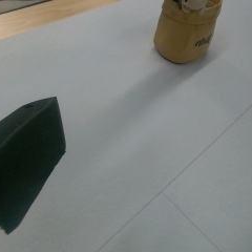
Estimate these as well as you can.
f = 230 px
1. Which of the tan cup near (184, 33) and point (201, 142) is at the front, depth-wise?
Point (201, 142)
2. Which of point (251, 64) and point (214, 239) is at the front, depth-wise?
Point (214, 239)
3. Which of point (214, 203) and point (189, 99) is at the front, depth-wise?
Point (214, 203)
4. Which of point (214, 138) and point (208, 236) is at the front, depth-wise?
Point (208, 236)
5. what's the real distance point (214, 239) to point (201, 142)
0.097 m
